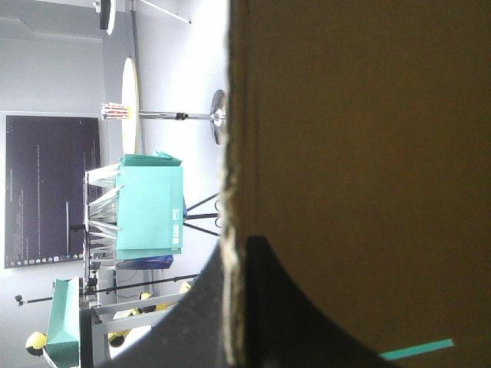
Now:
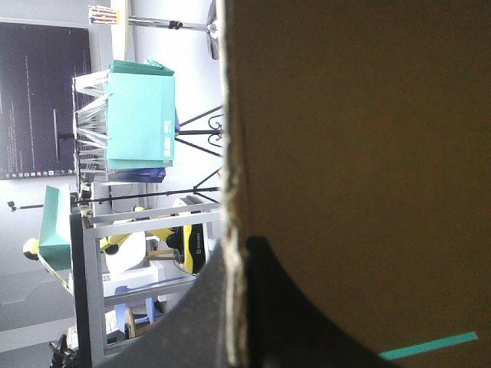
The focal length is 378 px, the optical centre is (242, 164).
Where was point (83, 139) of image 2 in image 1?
[94, 230]
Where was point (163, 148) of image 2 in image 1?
[171, 236]
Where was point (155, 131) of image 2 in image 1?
[163, 219]
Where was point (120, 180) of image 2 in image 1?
[126, 268]
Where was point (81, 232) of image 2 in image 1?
[90, 329]
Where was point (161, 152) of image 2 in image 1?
[170, 240]
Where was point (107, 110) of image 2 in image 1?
[117, 202]
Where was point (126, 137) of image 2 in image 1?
[135, 227]
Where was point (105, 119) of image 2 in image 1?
[116, 210]
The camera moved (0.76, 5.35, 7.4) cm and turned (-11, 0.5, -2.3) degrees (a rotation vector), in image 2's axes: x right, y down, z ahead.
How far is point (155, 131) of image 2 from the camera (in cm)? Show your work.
Same point in image 1: (163, 219)
Lens distortion: small
With the camera's turn undone = (163, 219) rotated by (11, -0.5, 2.3) degrees = (160, 143)
Parallax in y = 143 − 131 = 12 px
Pixels from centre = 143 − 164 = -21 px
Depth = (focal length × move down − pixels from centre × move ahead) ÷ parallax = (378 × 5.35 − (-21) × 7.4) ÷ 12 = (2022.3 − (-155.4)) ÷ 12 = 2177.7 ÷ 12 = 181.5 cm
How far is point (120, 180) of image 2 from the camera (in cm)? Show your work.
Same point in image 1: (126, 268)
Lens distortion: small
With the camera's turn undone = (126, 268) rotated by (11, -0.5, 2.3) degrees = (124, 189)
Parallax in y = 189 − 180 = 9 px, too small to triangulate
Depth by eye ≈ 205.6 cm
